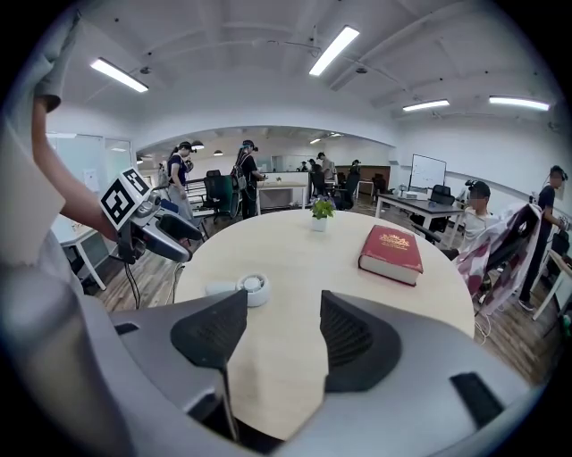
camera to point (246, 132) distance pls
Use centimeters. It's roughly 423.5cm from the lens.
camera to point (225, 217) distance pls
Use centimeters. It's roughly 321.4cm from the lens.
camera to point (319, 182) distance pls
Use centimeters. It's roughly 293.0cm from the lens.
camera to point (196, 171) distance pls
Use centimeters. It's roughly 429.0cm from the lens.
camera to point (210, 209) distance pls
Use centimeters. It's roughly 317.8cm from the lens.
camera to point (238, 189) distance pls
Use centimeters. It's roughly 227.8cm from the lens.
